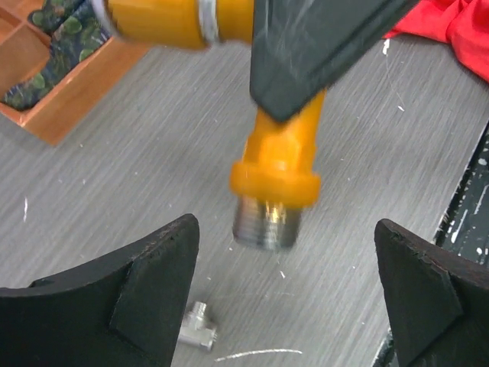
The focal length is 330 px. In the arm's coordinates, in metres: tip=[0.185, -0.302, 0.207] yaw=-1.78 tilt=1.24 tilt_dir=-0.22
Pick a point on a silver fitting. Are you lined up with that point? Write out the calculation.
Silver fitting: at (196, 336)
Spot straight below the gripper: (284, 225)
Offset right in the picture: about -0.073 m
Offset up in the picture: about -0.056 m
Picture right, in the arm's axes = (cos(yaw), sin(yaw)) = (cos(-1.78), sin(-1.78)) = (-0.208, -0.978)
Picture up, in the arm's axes = (-sin(yaw), cos(yaw)) = (0.978, -0.208)
Move = offset right * picture right + offset up * picture up = -0.073 * (-0.208, -0.978) + (-0.056) * (0.978, -0.208) = (-0.040, 0.083) m
Goal = tip + move = (0.185, -0.302) + (-0.040, 0.083) = (0.145, -0.219) m
Distance to move = sqrt((-0.040)^2 + 0.083^2) = 0.092 m
Lined up (within 0.02 m)? 0.092 >= 0.02, so no
